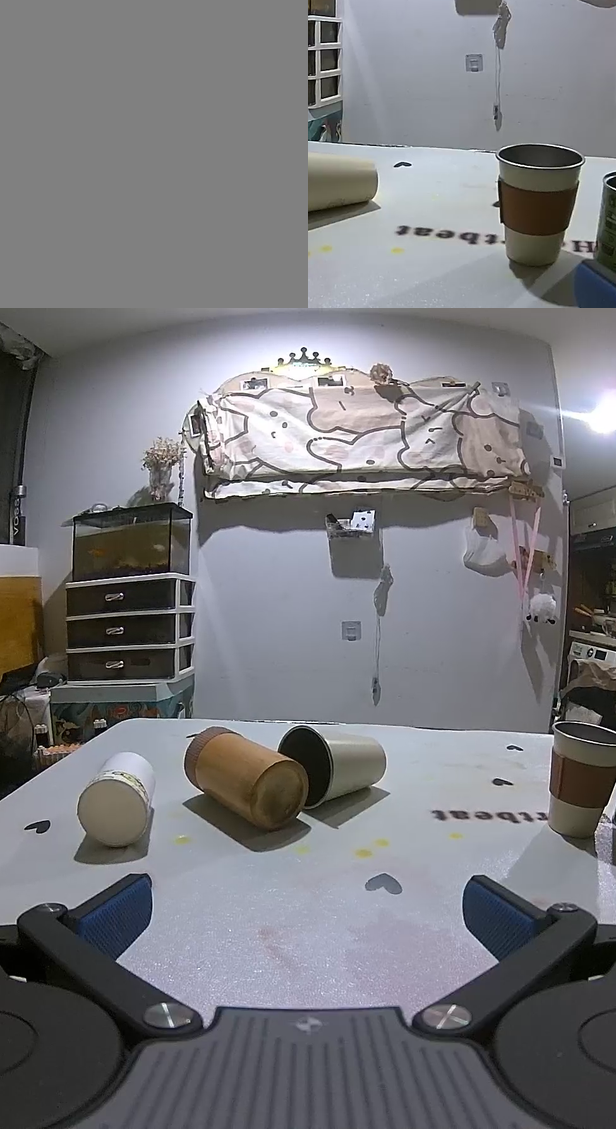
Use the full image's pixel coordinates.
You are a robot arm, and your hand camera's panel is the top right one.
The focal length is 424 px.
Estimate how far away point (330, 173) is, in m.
0.488
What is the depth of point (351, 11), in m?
1.376
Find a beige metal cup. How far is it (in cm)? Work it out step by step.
Position in the image: (331, 180)
Edges: (327, 210), (335, 155)
Size in the image = √((335 − 327)² + (210 − 155)²) = 56 px
Physical size ≈ 6.7 cm
Depth = focal length × physical size / size in the image = 424 × 6.7 / 56 = 50.7 cm
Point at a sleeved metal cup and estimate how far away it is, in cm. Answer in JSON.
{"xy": [539, 211], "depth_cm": 36.6}
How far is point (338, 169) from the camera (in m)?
0.497
